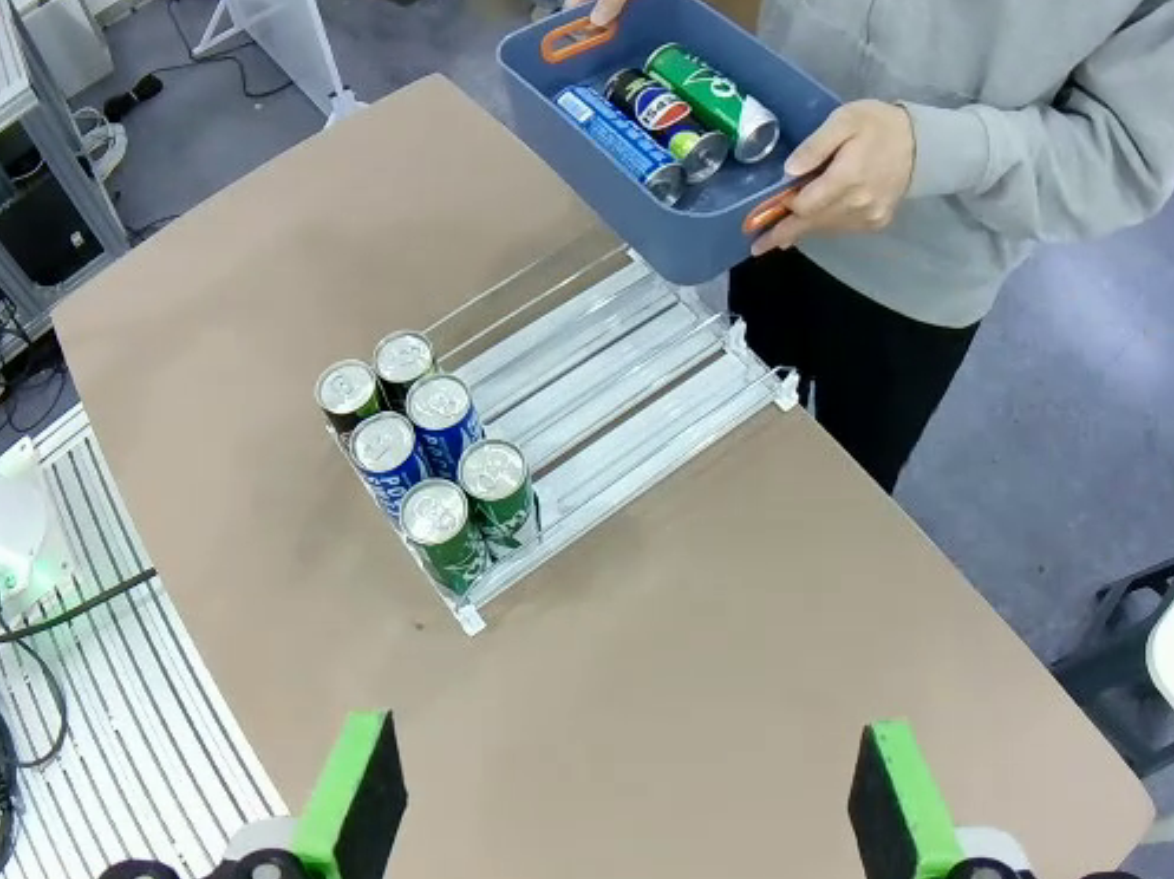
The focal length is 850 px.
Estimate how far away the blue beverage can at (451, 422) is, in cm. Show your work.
Real size: about 4.8 cm
Edge pixels: (419, 436), (475, 413)
Size in the image = sqrt((475 - 419)^2 + (436 - 413)^2) = 61 px
Distance = focal length * real size / size in the image = 850 * 4.8 / 61 = 66.9 cm
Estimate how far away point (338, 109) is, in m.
1.98
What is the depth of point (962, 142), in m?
0.55
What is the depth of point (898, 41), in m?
0.59
